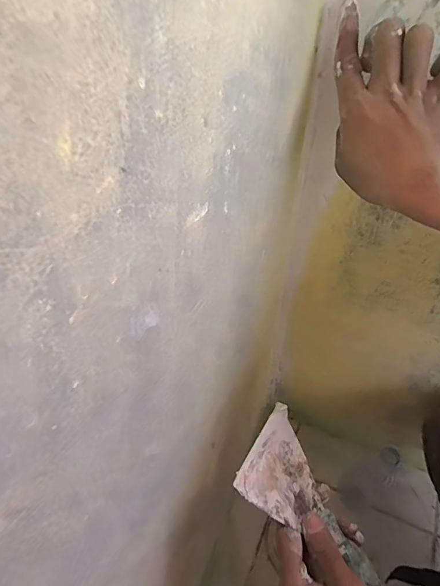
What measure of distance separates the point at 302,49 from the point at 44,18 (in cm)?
26.1

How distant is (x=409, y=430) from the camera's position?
2.356 ft

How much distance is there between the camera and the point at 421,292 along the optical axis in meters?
0.481

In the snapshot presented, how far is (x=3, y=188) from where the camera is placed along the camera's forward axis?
0.092m

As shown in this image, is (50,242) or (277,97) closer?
(50,242)

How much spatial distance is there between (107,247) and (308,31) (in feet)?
0.877

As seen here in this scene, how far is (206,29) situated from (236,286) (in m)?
0.195

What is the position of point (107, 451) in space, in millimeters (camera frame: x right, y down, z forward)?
(-54, 76, 188)

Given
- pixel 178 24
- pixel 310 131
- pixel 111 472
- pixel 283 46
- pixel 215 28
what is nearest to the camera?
pixel 178 24

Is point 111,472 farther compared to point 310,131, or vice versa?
point 310,131

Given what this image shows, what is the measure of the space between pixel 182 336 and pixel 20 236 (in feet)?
0.480

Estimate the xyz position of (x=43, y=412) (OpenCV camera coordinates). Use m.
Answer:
(-0.060, 0.040, 0.133)

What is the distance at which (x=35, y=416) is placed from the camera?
12.9 cm

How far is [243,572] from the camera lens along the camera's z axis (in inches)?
28.06

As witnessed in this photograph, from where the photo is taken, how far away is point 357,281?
0.511 m

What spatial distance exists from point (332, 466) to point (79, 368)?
0.787m

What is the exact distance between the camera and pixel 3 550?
0.450 ft

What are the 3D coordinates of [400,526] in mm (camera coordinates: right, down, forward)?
(345, 445, 714)

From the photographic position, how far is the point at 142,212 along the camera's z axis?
0.153 metres

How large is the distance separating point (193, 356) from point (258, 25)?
0.202 m

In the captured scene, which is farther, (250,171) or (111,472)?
(250,171)

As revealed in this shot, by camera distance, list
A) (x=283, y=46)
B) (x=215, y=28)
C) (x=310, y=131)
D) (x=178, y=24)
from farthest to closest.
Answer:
(x=310, y=131)
(x=283, y=46)
(x=215, y=28)
(x=178, y=24)

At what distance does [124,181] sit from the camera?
0.443 ft
